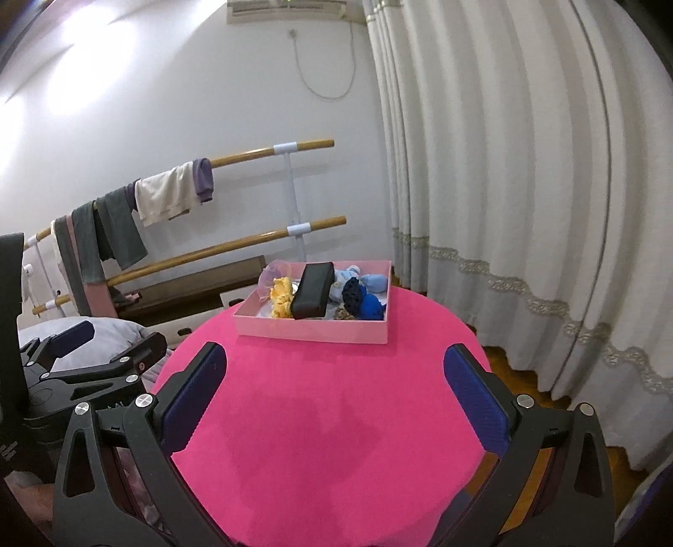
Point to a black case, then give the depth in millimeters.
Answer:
(312, 290), 443 millimeters

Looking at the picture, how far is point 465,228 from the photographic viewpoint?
3.800ft

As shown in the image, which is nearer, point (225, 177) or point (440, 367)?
point (440, 367)

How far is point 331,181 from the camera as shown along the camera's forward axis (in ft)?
5.657

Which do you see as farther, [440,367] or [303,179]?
[303,179]

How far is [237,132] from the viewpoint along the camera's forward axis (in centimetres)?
138.0

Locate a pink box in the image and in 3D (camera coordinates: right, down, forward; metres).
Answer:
(311, 330), at (-0.036, 0.098, 0.428)

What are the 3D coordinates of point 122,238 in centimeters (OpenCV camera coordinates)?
(-116.4, -18.4, 107.4)

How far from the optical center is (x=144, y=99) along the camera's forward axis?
104.7 centimetres

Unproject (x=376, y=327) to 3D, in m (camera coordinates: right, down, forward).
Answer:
(0.067, 0.087, 0.398)

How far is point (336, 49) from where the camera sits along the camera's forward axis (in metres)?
1.322

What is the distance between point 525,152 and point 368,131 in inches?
46.66

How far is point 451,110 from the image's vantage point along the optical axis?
972 millimetres

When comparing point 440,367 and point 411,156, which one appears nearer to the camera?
point 440,367

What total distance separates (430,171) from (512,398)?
1.404 meters

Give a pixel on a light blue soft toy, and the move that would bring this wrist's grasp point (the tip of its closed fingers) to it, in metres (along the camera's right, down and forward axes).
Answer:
(372,281), offset (0.081, -0.018, 0.409)

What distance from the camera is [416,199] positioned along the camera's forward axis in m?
1.455

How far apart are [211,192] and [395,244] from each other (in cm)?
130.9

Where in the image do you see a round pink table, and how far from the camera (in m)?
(328,421), 0.290 m

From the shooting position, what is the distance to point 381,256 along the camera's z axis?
6.876 feet

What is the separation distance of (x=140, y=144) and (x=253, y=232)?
101.8 cm
